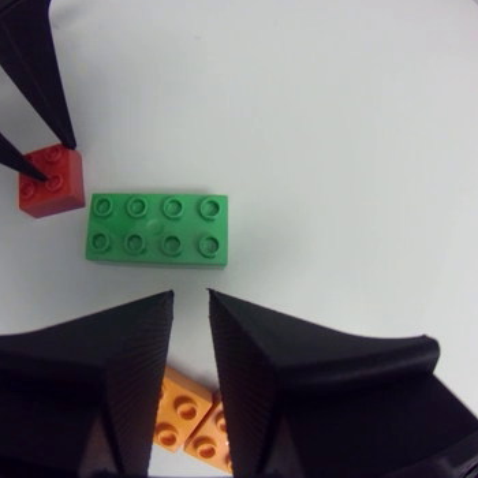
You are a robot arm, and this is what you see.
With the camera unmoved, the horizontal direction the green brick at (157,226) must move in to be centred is right.
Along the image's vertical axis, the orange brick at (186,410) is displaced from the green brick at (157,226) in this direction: down.
